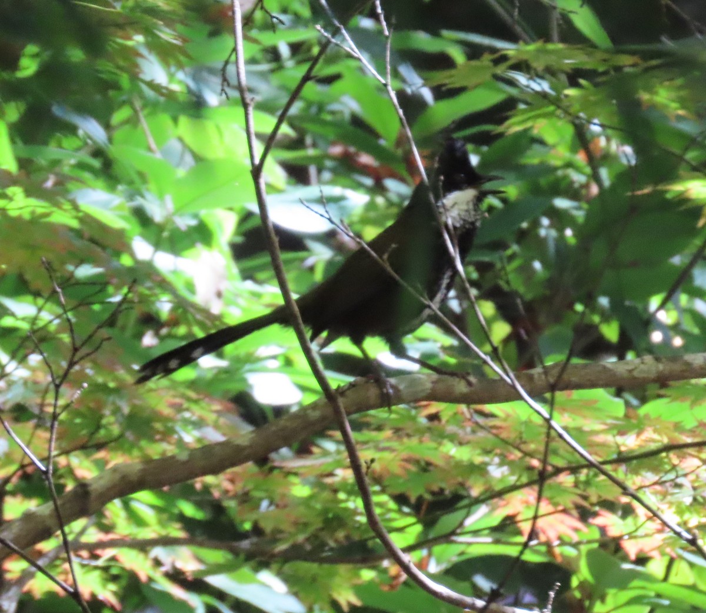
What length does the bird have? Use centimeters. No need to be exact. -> I make the bird about 26 centimetres.
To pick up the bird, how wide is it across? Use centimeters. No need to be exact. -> 6 centimetres, roughly.
